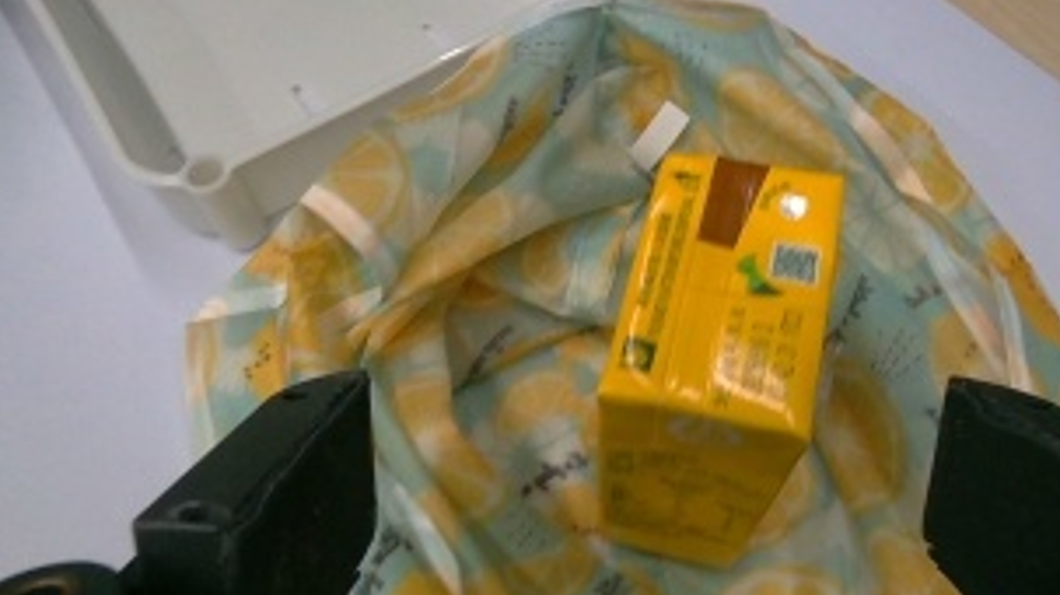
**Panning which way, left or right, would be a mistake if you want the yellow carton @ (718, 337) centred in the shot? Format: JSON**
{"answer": "left"}

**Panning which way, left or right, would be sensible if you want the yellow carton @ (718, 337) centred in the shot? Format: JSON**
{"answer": "right"}

